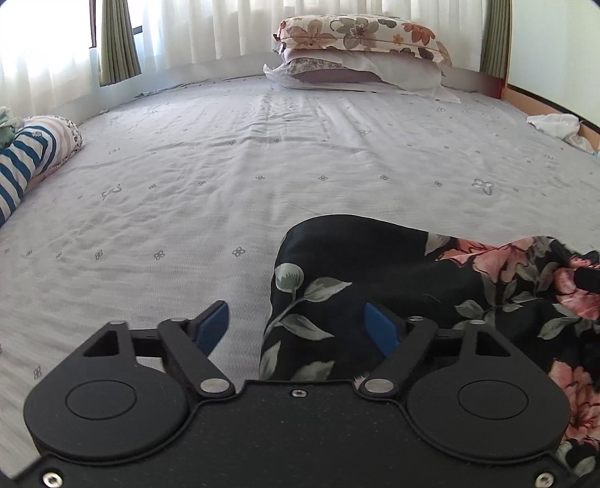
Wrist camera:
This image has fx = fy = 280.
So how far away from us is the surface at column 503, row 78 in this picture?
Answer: The camera is 114.9 centimetres from the surface at column 503, row 78.
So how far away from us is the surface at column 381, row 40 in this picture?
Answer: The camera is 84.3 centimetres from the surface at column 381, row 40.
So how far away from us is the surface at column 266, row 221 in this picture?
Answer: The camera is 29.1 centimetres from the surface at column 266, row 221.
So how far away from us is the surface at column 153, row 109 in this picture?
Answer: The camera is 88.6 centimetres from the surface at column 153, row 109.
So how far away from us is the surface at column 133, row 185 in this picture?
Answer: The camera is 37.9 centimetres from the surface at column 133, row 185.
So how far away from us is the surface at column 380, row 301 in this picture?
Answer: The camera is 17.5 centimetres from the surface at column 380, row 301.
